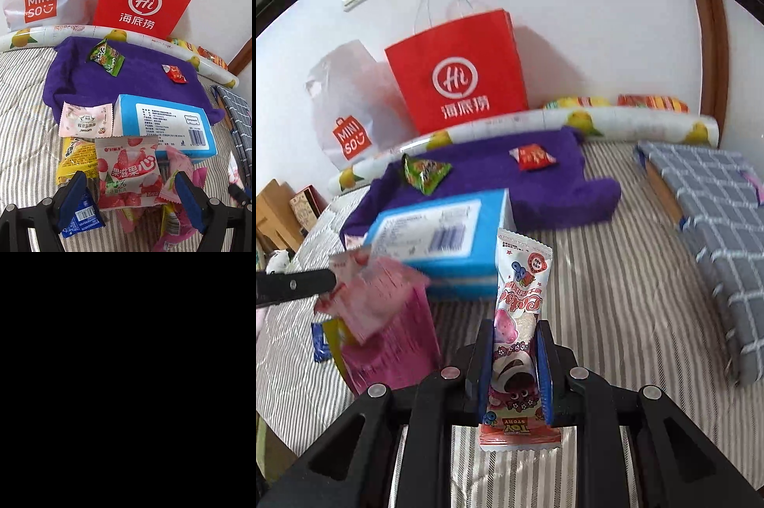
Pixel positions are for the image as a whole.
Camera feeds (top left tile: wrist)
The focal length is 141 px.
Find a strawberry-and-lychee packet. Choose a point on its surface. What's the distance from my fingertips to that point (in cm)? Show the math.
Where the fingertips would meet: at (130, 172), depth ≈ 13.1 cm
Strawberry-and-lychee packet: at (128, 167), depth ≈ 12.7 cm
Ahead = object depth - fingertip depth = 12.7 - 13.1 = -0.4 cm
Right of the fingertips ≈ -0.2 cm
Down from the fingertips ≈ -0.6 cm
Straight-line distance = √(ahead² + right² + down²) = √((-0.4)² + (-0.2)² + (-0.6)²) = 0.7 cm
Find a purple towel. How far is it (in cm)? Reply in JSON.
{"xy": [128, 84], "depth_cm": 27.2}
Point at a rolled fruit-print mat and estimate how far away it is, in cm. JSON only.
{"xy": [41, 35], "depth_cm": 21.8}
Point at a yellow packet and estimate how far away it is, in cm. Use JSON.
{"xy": [77, 158], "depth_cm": 14.3}
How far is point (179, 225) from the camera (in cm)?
11.7
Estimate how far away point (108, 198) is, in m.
0.116
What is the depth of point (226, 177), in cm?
25.5
